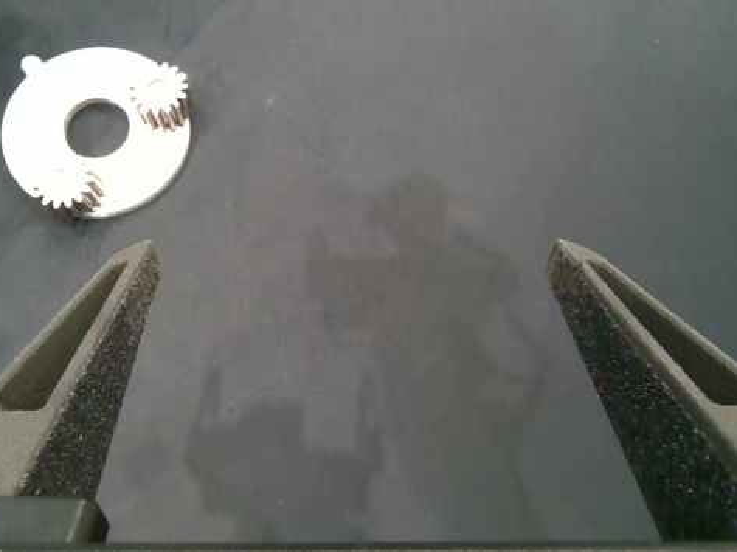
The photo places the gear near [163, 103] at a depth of 36.8cm.
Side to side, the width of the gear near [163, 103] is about 4.1cm.
